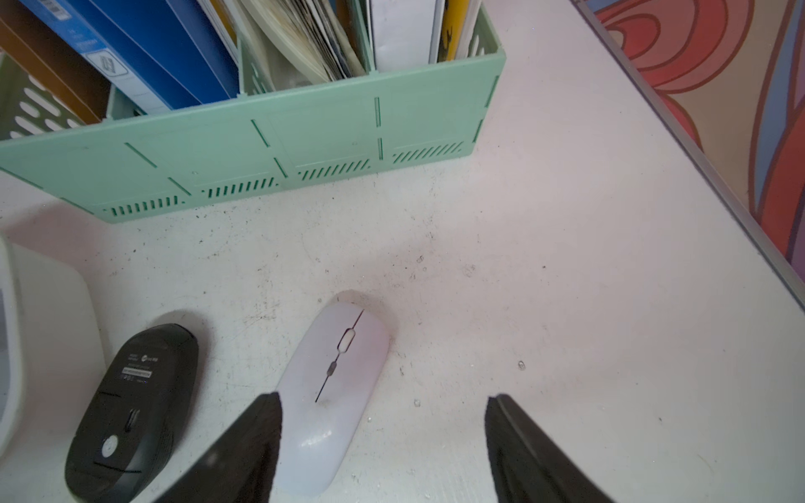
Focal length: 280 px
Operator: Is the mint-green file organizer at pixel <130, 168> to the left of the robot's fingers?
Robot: Yes.
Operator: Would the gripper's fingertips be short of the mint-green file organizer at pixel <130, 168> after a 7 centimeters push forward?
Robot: Yes.
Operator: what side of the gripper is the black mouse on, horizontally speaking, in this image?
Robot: left
